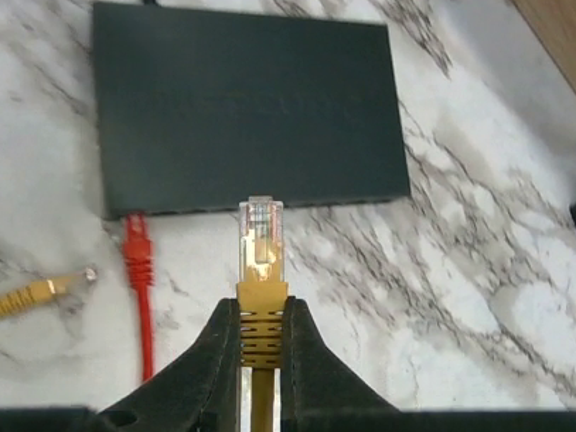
Operator: Camera-to-spot at pixel column 51, row 211 range? Measure in inches. Number only.
Robot: 10.2
Operator: how far away is the spot at pixel column 208, row 41 from the camera in this shot
Measure in inches. Number only.
Robot: 10.8
Operator: How much farther than the spot at pixel column 67, row 48 is the spot at pixel column 559, row 20 from the camera? Measure in inches. Number only.
Robot: 4.4
Operator: How much is the distance from the spot at pixel column 51, row 211 to the spot at pixel column 67, row 48? Measure in inches. Number only.
Robot: 3.2
Operator: Along the viewing direction, how far away is the spot at pixel column 55, row 95? Measure in inches. Number only.
Robot: 10.6
